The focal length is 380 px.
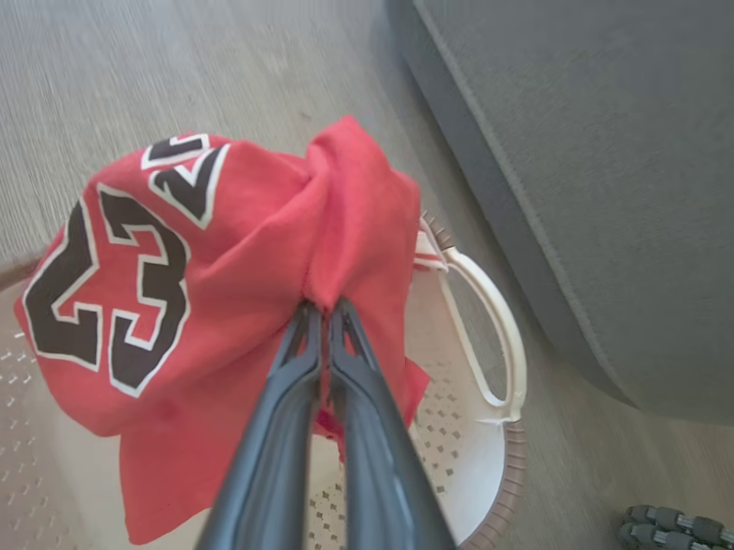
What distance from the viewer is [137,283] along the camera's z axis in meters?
0.107

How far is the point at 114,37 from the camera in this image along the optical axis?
1.156 ft

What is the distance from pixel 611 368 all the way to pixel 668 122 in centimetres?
19.4

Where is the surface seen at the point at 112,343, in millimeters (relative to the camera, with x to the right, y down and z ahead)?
(-79, 21, 111)

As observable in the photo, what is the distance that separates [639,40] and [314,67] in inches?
12.70

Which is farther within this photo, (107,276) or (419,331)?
(419,331)

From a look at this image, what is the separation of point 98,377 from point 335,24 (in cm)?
49.0

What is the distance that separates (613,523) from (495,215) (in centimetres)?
38.1

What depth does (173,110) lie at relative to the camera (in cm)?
35.8

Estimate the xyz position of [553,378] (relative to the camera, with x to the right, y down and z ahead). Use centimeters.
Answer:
(21.3, 11.9, 45.1)

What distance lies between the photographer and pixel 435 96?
14.55 inches

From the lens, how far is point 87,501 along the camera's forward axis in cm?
22.5

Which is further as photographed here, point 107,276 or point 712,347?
point 712,347

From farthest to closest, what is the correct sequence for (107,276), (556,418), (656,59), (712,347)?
(556,418) → (712,347) → (656,59) → (107,276)

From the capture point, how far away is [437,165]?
1.493 feet

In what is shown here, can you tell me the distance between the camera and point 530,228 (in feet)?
1.089

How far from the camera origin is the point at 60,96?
0.321m

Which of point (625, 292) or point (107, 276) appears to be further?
point (625, 292)

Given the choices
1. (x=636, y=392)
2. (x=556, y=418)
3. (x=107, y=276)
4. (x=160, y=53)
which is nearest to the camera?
(x=107, y=276)

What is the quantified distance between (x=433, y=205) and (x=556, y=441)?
0.298m

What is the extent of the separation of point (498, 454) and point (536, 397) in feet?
0.754

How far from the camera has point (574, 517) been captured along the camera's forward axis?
42.2 centimetres

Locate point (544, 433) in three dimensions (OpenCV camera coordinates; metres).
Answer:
(0.193, 0.174, 0.430)
